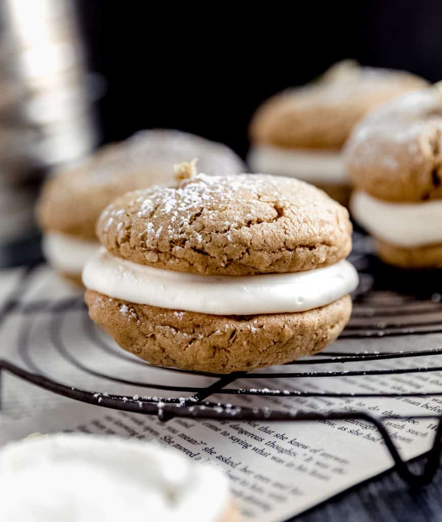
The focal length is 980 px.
Work out how long the white cream filling located at column 218, row 288 is. A rough figure will do. Answer: Maybe 3 inches.
Would you mind estimating how wide the oatmeal cream pie located at column 222, row 272 is? A rough figure will do. Answer: About 3 inches.
How far away does the white cream filling located at column 218, row 288 sit from the point where this was shot? A rough figure will do. Answer: The camera is 10 inches from the white cream filling located at column 218, row 288.
Guess how far the bottom cookie half located at column 217, row 334 is from the lens. A rough figure will do. Answer: Its depth is about 10 inches.
